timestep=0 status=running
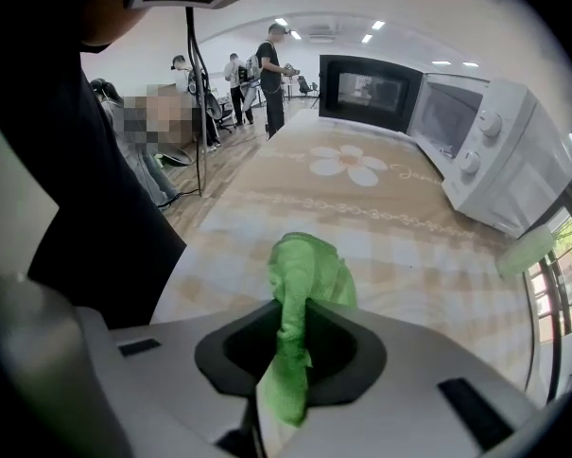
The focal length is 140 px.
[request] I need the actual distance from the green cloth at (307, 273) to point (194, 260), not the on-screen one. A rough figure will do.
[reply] 15 cm
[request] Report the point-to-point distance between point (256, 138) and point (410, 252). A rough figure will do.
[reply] 282 cm
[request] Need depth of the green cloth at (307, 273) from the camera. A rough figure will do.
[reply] 10 cm
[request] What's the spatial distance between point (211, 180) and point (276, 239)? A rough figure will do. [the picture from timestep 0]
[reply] 181 cm
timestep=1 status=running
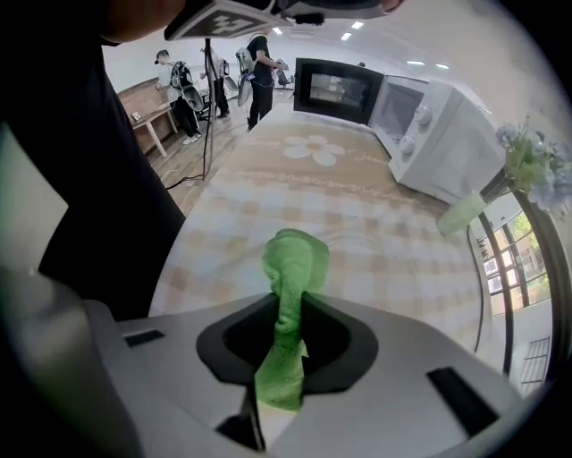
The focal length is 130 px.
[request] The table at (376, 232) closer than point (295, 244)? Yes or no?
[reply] no
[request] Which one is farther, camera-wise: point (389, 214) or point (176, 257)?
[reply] point (389, 214)
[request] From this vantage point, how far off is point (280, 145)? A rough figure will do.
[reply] 34 cm
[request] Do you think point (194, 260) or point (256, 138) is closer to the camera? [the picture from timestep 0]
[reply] point (194, 260)
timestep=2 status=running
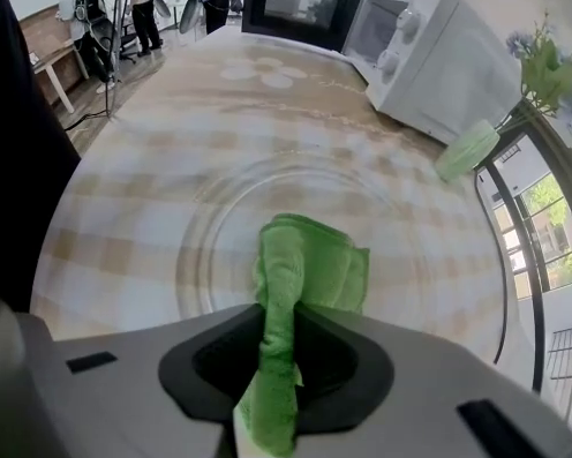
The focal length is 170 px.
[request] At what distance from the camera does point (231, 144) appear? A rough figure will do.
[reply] 17 cm
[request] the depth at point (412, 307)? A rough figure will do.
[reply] 14 cm
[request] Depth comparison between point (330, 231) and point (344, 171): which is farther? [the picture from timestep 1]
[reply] point (344, 171)
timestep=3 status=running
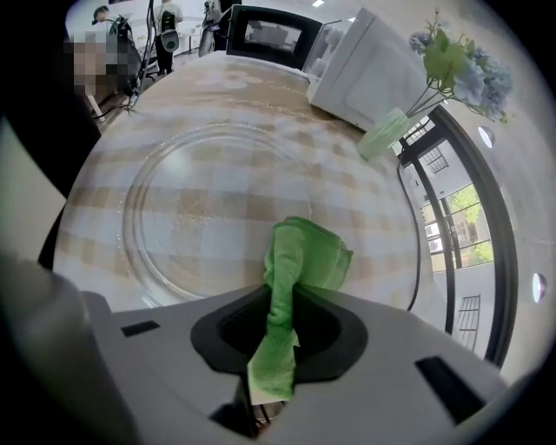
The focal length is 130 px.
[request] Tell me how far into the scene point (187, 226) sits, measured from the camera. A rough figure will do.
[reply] 11 cm
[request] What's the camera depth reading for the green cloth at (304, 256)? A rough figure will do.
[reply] 11 cm
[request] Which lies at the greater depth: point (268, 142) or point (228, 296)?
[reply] point (268, 142)
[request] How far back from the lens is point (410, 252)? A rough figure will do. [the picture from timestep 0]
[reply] 15 cm
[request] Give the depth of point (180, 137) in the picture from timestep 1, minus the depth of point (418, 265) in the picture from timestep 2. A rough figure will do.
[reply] 187 cm
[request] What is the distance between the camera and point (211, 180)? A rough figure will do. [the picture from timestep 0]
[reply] 162 cm
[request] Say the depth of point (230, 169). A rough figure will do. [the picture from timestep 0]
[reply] 172 cm
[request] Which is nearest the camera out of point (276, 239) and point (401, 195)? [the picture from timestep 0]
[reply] point (276, 239)
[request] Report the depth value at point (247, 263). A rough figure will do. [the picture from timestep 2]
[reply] 13 cm
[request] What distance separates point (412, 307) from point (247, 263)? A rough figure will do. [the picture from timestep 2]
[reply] 16 cm
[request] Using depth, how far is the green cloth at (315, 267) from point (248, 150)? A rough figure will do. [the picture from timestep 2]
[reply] 14 cm
